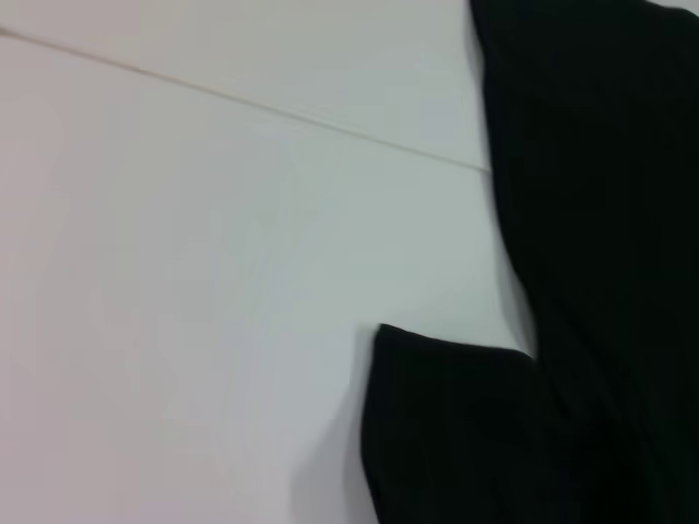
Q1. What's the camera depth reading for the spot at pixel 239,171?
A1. That's 297 millimetres.

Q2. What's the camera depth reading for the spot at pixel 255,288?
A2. That's 260 millimetres.

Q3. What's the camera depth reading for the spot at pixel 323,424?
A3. That's 234 millimetres.

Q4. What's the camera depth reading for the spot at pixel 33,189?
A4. That's 255 millimetres.

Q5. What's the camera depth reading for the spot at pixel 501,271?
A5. That's 311 millimetres.

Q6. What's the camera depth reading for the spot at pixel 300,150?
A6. That's 320 millimetres.

